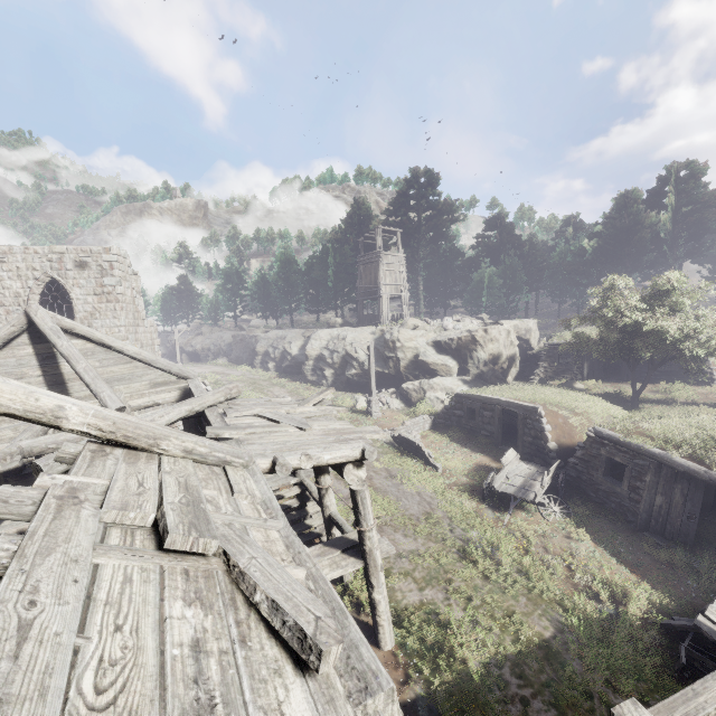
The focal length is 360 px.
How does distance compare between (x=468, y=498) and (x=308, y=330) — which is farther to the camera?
(x=308, y=330)

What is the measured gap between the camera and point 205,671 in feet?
7.09

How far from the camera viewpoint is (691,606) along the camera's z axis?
30.4 ft

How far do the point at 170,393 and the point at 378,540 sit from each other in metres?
9.72

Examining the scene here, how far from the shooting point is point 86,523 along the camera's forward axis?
287cm

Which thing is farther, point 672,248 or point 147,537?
point 672,248

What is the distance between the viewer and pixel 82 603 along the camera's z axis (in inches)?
85.8

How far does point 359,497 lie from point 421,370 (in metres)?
18.5

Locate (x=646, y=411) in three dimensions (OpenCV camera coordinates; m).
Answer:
(15.70, 2.90, 19.52)

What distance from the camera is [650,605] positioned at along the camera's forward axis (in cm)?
898

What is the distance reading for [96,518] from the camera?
9.78 feet

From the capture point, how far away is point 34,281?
58.0 feet

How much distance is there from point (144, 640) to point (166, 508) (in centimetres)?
130

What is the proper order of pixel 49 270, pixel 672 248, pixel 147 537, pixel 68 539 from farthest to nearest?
1. pixel 672 248
2. pixel 49 270
3. pixel 147 537
4. pixel 68 539

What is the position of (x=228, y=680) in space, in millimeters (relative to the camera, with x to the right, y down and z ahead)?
(-783, 1955, 2168)

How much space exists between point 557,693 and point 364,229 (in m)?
42.9

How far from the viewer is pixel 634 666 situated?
7.76m

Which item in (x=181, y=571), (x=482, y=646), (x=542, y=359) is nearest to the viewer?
(x=181, y=571)

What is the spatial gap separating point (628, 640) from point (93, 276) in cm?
2463

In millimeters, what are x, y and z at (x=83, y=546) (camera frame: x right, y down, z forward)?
(-2009, 1379, 2619)

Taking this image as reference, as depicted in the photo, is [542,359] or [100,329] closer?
[100,329]

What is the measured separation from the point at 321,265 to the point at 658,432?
37131mm

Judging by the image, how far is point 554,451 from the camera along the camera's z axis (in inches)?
599
